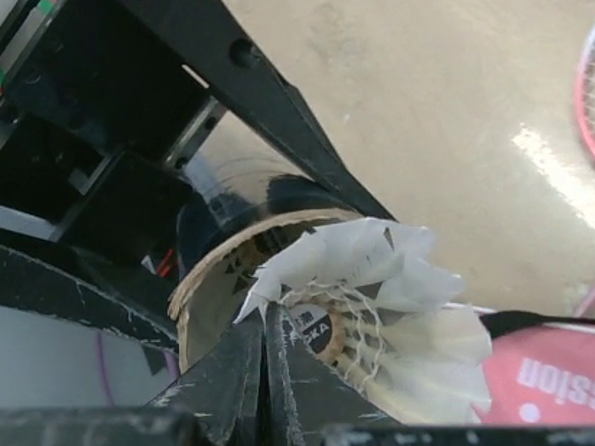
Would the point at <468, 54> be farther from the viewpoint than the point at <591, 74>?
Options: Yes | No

Yes

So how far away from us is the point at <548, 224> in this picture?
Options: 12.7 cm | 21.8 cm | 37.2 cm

37.2 cm

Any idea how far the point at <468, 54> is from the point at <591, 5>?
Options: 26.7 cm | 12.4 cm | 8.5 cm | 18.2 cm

8.5 cm

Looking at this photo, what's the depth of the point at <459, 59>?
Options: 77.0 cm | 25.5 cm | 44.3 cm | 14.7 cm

44.3 cm

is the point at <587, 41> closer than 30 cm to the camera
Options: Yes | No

No

